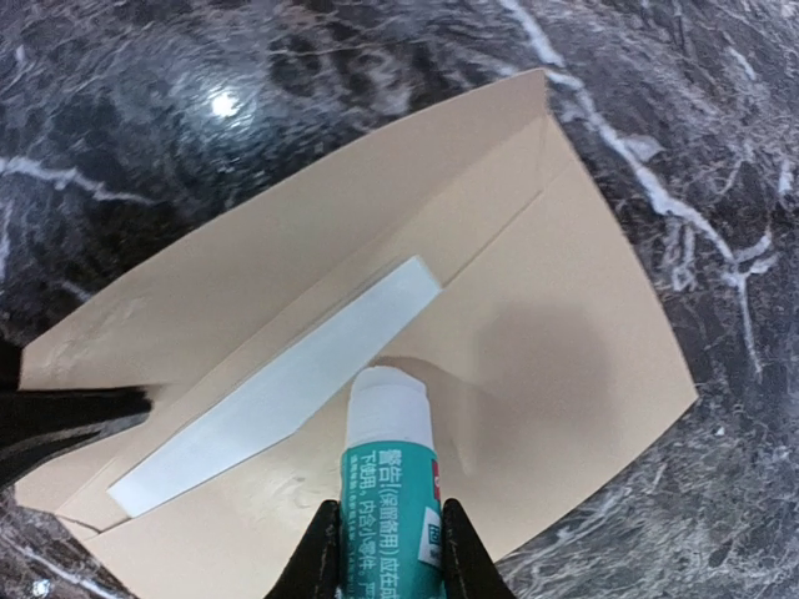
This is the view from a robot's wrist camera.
Q1. Work out how far the narrow white strip is from the camera's viewpoint. Roughly is fine. Tell me briefly.
A1. Somewhere near 114 mm.

Q2. In the real world, how wide is the narrow white strip? Roughly is fine. Tell me briefly.
A2. About 20 mm across.

Q3. How far away does the teal-labelled glue stick sit from the point where this was shot? Roughly is fine. Tell me briefly.
A3. 83 mm.

